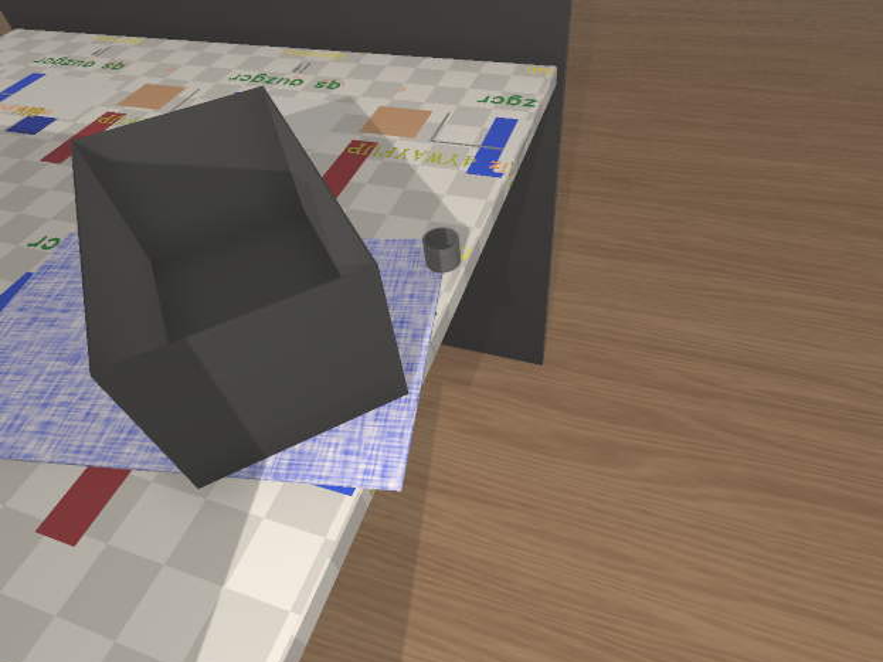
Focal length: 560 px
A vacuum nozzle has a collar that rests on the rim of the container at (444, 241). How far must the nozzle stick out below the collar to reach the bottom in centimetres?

2.0

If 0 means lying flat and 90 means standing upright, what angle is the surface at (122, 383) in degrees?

90

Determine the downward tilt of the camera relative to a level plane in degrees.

48

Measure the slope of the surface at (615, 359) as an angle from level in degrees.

0

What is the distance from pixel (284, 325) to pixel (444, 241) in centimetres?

23.5

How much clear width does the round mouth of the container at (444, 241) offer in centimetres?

3.0

